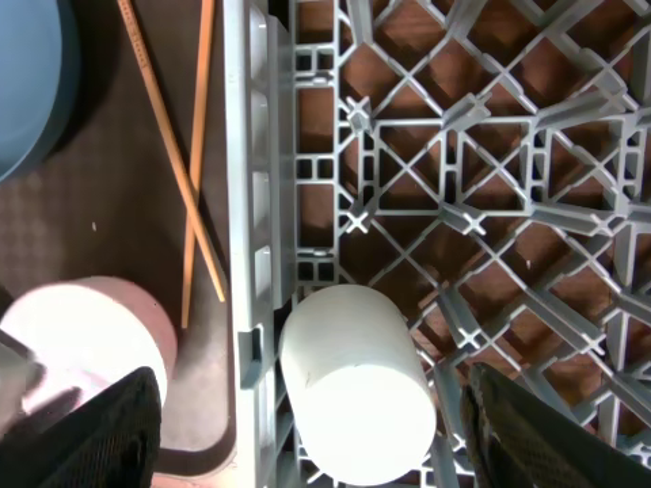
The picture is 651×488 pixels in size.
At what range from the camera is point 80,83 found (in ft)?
1.00

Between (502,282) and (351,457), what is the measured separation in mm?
157

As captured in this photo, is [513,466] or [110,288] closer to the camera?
[513,466]

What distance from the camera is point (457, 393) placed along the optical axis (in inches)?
10.88

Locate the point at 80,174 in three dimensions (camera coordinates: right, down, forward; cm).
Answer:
(-18.1, -5.2, 31.5)

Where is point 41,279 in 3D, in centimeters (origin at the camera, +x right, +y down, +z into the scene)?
(-22.3, 2.8, 33.3)

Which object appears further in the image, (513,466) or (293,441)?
(293,441)

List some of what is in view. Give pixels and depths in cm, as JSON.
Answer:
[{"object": "dishwasher rack", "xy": [486, 176], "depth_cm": 26.2}, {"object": "white cup", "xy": [357, 387], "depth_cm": 18.2}]

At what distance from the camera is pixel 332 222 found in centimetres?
29.1

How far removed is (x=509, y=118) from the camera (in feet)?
0.85

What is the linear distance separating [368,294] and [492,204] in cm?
9.9

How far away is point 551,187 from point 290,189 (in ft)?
0.52

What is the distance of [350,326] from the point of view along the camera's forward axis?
21.0 centimetres

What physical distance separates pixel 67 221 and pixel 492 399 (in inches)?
13.18

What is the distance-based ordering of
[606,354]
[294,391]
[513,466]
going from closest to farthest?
1. [513,466]
2. [294,391]
3. [606,354]

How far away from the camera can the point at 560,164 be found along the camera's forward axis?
267 millimetres

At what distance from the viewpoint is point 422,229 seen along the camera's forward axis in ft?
0.93

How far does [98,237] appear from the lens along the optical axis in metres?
0.32
